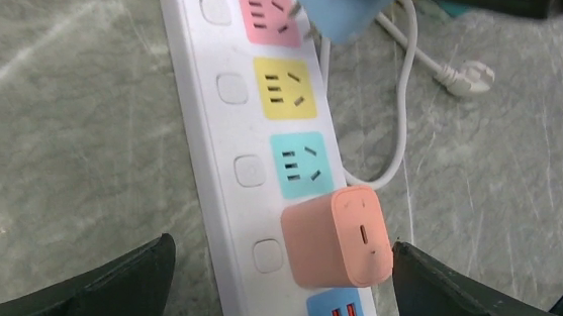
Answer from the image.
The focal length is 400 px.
Q: If one person said the white power strip is left of the blue plug at (330, 2) and another said the blue plug at (330, 2) is left of the white power strip, which claim would be right, the first claim or the second claim?
A: The first claim.
Q: From the camera's view, to catch the white power strip before it topples sideways into the blue plug at (330, 2), put the support on its left or right side?
A: Right.
